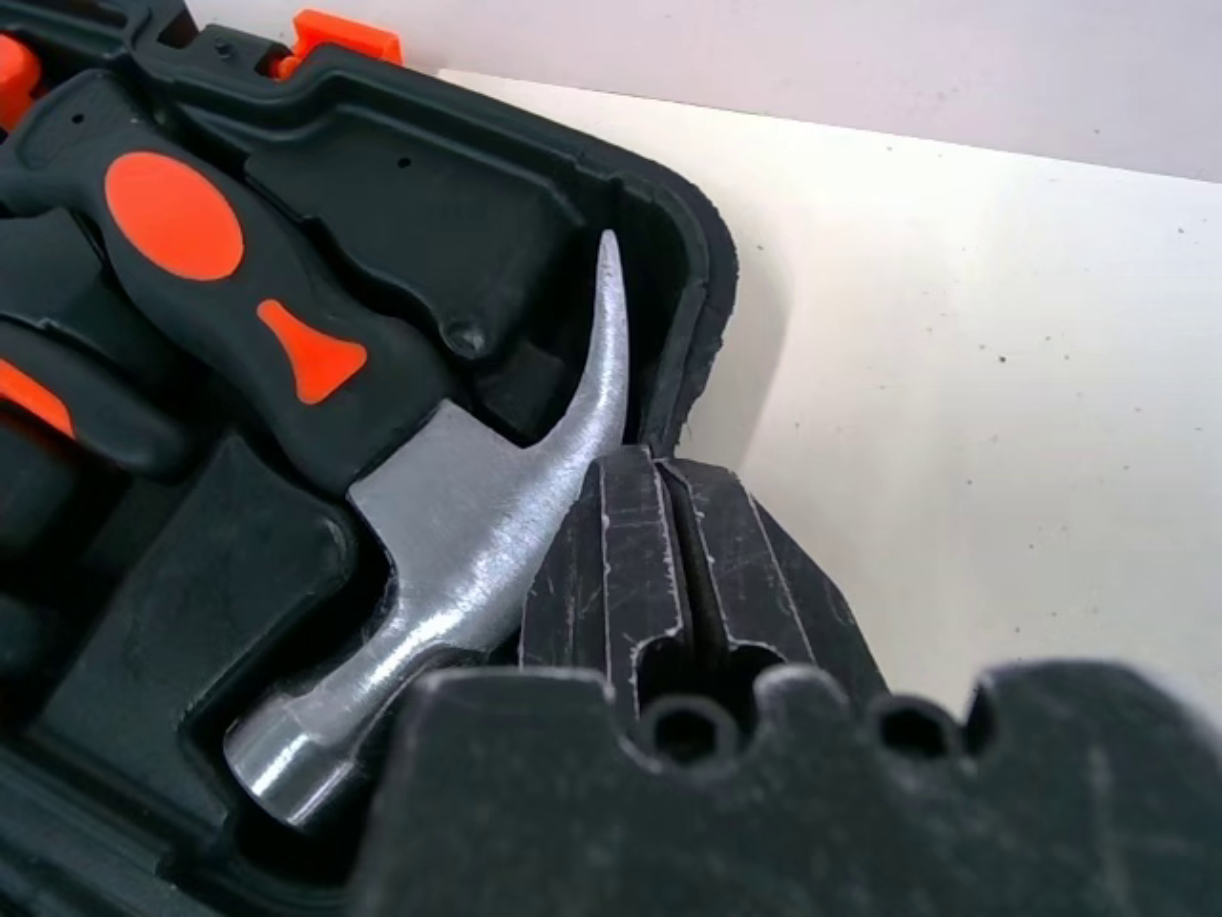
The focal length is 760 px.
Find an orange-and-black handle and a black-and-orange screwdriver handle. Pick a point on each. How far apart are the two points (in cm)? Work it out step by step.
Orange-and-black handle: pixel (48, 381), depth ≈ 13.2 cm
Black-and-orange screwdriver handle: pixel (346, 381), depth ≈ 12.9 cm
Offset in the image plane ≈ 5.4 cm
Depth offset = 13.2 - 12.9 = 0.3 cm
Total distance = √(offset in the image plane² + depth offset²) = √(5.4² + 0.3²) = 5.4 cm
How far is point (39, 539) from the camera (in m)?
0.127
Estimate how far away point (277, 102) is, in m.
0.157
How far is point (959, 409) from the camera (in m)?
0.154
